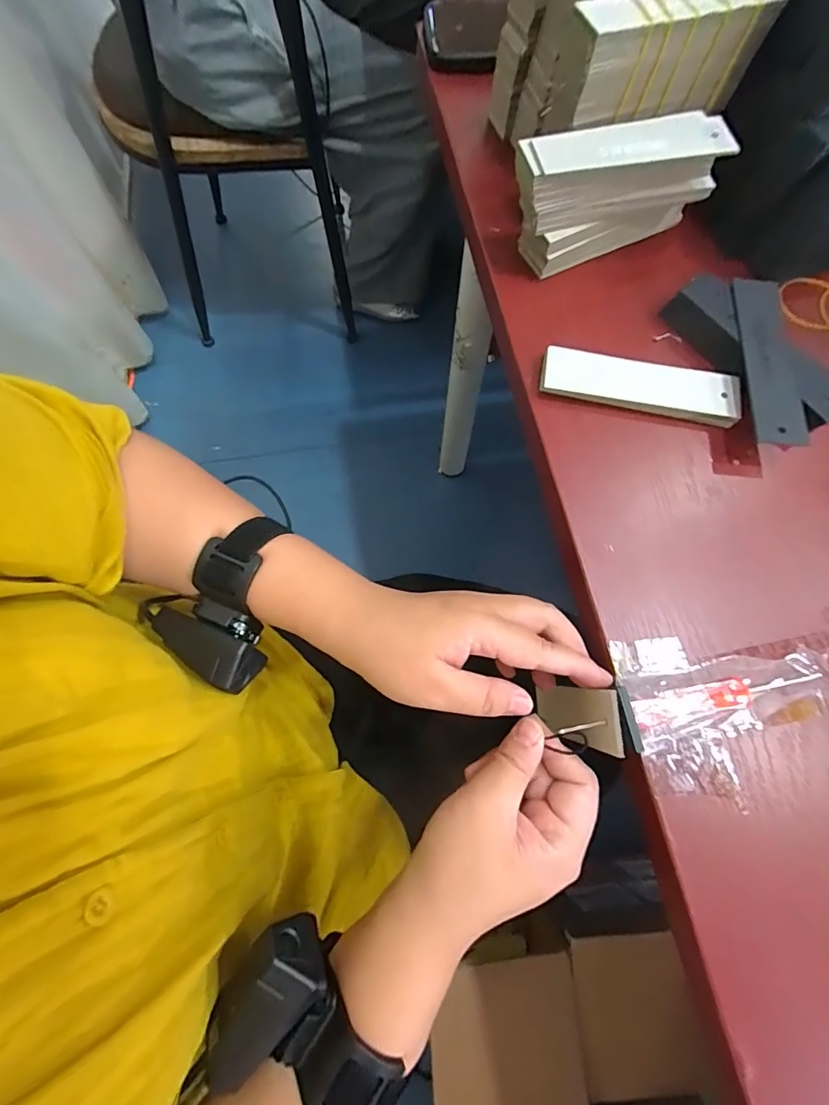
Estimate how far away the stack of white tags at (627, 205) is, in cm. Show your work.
Edges: (517, 185), (739, 148)
True span ≈ 15.5 cm
Apparent span = sqrt((739 - 517)^2 + (185 - 148)^2) = 225 px
Focal length ≈ 450 px
Distance = focal length * true span / apparent span = 450 * 15.5 / 225 = 31.0 cm
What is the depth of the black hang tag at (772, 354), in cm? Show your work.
Edges: (749, 279), (783, 446)
True span ≈ 11.0 cm
Apparent span = sqrt((783 - 749)^2 + (446 - 279)^2) = 170 px
Distance = focal length * true span / apparent span = 450 * 11.0 / 170 = 29.1 cm
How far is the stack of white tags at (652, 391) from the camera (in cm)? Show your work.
Edges: (541, 370), (741, 404)
True span ≈ 13.3 cm
Apparent span = sqrt((741 - 541)^2 + (404 - 370)^2) = 203 px
Distance = focal length * true span / apparent span = 450 * 13.3 / 203 = 29.5 cm
